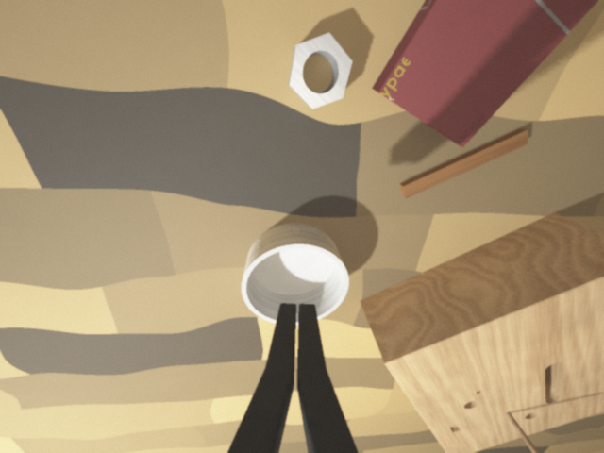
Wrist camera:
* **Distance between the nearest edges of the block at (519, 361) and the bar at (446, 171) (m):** 0.068
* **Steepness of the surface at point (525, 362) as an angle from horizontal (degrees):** 0
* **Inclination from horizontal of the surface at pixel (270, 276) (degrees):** 0
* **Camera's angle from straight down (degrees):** 30
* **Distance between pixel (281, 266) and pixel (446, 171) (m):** 0.123
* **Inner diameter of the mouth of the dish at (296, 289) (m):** 0.062
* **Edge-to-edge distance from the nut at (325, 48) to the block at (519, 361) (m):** 0.147
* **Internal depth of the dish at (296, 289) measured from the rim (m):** 0.025
